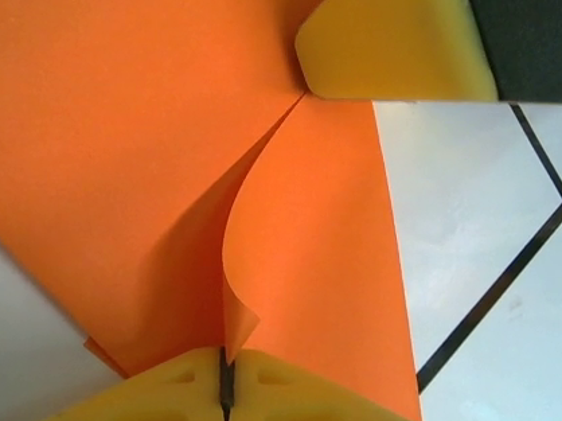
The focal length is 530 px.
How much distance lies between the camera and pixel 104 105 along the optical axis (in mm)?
94

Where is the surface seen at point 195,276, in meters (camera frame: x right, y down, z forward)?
(-0.016, 0.012, 0.098)

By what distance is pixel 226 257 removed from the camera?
101 millimetres

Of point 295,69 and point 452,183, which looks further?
point 452,183

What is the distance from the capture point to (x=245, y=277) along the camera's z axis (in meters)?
0.10

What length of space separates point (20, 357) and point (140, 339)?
0.02 m

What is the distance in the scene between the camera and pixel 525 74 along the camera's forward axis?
0.286ft

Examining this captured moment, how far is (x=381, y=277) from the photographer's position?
120 mm

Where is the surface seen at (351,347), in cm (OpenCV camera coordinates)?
(1.4, 2.8, 11.2)

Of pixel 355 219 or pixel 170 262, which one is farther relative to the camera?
pixel 355 219

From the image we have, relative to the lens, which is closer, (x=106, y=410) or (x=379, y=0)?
(x=106, y=410)

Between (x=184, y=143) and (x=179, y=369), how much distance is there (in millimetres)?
42

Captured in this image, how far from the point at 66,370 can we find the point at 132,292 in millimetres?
16

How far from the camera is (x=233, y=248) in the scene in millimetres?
102

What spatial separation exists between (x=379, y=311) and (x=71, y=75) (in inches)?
3.11

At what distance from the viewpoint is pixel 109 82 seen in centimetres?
9.5

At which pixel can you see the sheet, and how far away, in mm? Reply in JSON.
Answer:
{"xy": [128, 100], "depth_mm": 96}

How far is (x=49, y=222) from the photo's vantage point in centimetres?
8.6
